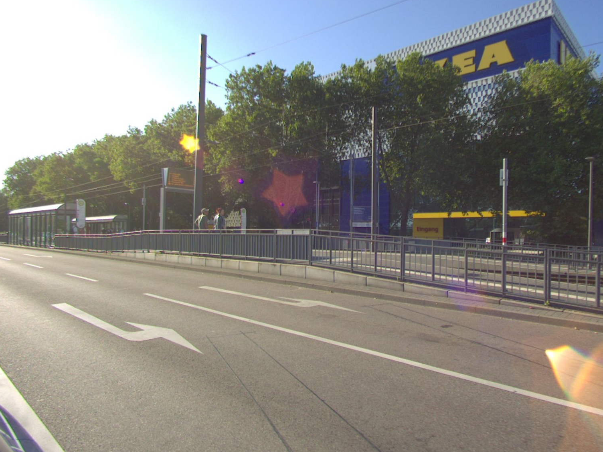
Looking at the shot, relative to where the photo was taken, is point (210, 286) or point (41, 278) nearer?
point (210, 286)

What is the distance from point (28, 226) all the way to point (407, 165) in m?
33.3

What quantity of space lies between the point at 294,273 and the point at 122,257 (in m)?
11.8

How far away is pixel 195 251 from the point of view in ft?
48.9

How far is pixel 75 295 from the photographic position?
9.46 m

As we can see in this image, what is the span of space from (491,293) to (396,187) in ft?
114

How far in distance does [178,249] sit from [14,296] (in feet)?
21.8

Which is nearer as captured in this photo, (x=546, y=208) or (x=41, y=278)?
(x=41, y=278)

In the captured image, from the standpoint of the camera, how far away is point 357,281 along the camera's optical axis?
9288 mm

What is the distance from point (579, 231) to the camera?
32.1 m

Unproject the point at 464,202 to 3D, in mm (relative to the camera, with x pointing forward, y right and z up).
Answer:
(39980, 16658, 2340)

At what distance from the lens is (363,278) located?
9162 millimetres

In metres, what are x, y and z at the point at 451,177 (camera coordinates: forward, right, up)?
(36.22, 13.86, 4.33)

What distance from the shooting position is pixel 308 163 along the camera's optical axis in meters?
40.5

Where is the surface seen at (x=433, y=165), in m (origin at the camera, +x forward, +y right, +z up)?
(36.71, 12.31, 5.47)

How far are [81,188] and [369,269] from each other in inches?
3014

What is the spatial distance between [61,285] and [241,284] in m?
4.93

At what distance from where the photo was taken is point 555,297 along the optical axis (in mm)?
7098

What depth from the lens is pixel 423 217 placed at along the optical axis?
61846 mm

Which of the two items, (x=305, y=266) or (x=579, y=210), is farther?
(x=579, y=210)

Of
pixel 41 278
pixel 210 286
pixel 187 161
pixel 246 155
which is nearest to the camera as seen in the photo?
pixel 210 286

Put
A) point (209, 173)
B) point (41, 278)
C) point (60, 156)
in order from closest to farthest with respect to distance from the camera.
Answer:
point (41, 278) < point (209, 173) < point (60, 156)

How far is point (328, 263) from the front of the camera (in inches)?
476
